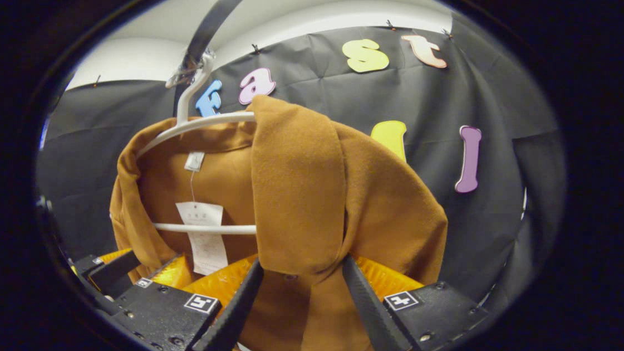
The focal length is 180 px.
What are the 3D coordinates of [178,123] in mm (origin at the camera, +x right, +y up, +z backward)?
(-105, 50, -109)

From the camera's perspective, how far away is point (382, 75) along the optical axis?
593 millimetres

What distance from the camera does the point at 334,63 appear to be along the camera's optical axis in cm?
66.0

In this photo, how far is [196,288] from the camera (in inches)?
2.56

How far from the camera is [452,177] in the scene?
50.8cm

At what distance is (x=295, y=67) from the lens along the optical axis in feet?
2.358

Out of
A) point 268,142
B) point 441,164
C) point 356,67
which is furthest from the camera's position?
point 356,67

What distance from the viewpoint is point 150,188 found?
118 mm

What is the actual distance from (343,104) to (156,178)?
666 mm

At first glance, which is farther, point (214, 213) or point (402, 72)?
point (402, 72)

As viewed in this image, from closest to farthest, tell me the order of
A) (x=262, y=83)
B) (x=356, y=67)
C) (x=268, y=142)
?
(x=268, y=142), (x=356, y=67), (x=262, y=83)

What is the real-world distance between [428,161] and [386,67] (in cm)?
47.9

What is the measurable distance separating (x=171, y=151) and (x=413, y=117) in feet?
2.284

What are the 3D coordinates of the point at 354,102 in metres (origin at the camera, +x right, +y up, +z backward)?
(0.168, 0.319, -0.627)

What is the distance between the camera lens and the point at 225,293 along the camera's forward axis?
0.221ft

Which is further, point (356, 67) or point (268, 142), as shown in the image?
point (356, 67)

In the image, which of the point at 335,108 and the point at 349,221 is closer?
the point at 349,221

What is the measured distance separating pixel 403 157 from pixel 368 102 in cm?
26.5

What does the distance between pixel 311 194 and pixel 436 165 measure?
2.018 ft

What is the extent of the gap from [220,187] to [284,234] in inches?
2.50

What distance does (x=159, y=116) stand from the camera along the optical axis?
2.550 ft

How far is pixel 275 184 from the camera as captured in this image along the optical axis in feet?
0.353

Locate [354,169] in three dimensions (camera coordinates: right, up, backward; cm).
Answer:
(2.9, 0.5, -11.8)
